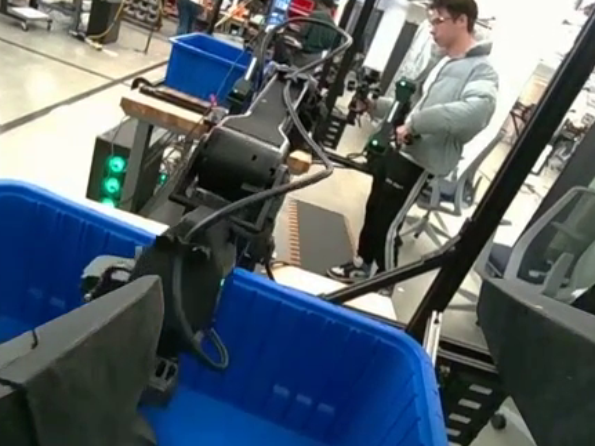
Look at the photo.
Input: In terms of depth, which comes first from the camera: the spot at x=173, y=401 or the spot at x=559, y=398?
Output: the spot at x=559, y=398
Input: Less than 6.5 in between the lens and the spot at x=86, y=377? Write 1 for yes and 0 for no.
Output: 1
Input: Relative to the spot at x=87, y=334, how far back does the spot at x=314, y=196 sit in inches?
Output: roughly 139.2 in
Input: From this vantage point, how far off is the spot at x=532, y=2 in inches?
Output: roughly 158.1 in
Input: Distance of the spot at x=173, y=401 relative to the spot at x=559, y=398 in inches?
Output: roughly 22.5 in
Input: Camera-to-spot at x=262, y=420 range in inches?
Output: roughly 23.5 in
